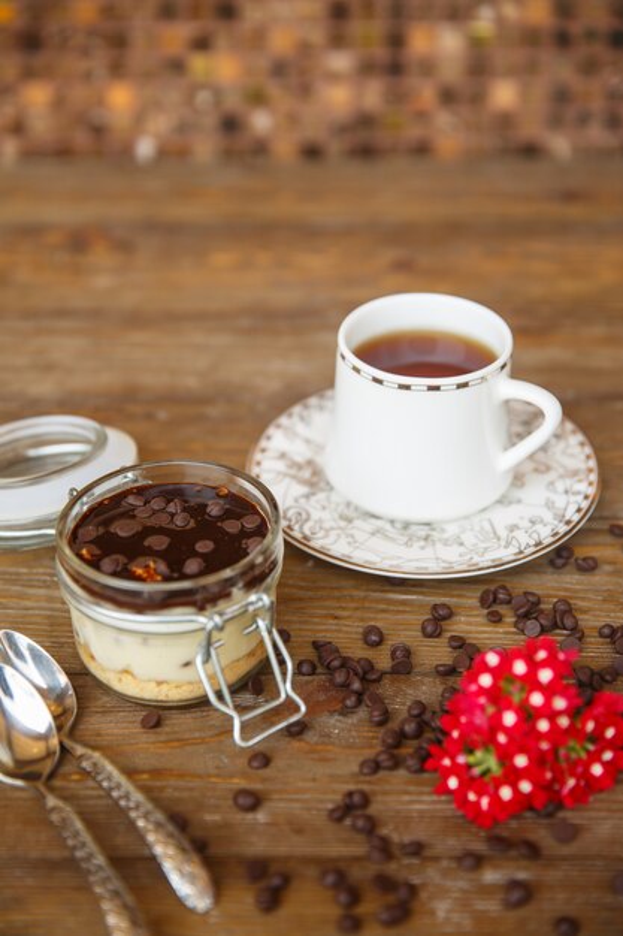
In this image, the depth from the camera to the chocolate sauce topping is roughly 620mm.
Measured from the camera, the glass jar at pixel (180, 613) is 581mm away.
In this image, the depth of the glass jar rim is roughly 579mm.
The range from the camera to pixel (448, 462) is 680mm.
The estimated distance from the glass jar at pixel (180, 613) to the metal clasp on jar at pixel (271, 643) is 45mm.
